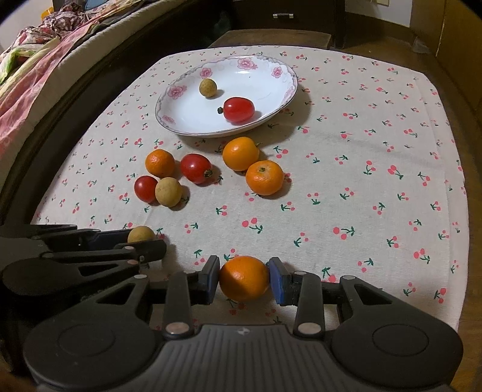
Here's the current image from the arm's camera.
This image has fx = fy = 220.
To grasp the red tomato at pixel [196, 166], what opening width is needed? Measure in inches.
Approx. 1.1 inches.
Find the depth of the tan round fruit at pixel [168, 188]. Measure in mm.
Approx. 209 millimeters.
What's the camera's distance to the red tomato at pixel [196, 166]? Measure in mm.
Approx. 212 millimeters.
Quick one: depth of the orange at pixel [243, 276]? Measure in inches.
Approx. 5.0 inches.
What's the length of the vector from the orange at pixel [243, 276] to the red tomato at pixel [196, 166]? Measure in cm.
Approx. 12.6 centimeters.
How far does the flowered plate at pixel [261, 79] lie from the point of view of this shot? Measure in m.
Approx. 0.282 meters.
